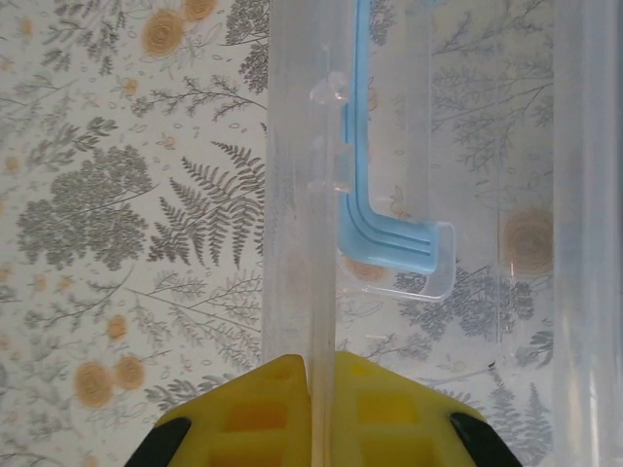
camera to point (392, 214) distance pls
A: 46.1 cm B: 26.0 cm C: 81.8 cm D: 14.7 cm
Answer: B
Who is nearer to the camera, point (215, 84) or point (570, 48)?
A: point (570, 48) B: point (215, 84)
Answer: A
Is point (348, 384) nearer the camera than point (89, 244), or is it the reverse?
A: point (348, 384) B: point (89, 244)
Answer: A
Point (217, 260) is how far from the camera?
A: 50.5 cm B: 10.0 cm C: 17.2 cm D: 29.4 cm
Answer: D
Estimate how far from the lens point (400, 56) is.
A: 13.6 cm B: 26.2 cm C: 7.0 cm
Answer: B
